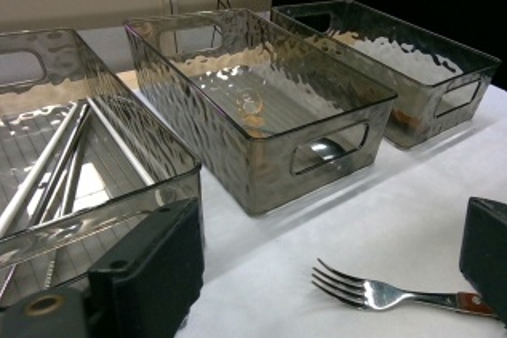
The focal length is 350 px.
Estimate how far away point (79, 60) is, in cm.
35.0
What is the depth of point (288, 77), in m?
0.423
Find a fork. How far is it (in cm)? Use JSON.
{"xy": [367, 292], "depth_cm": 23.9}
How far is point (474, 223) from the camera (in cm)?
8.8
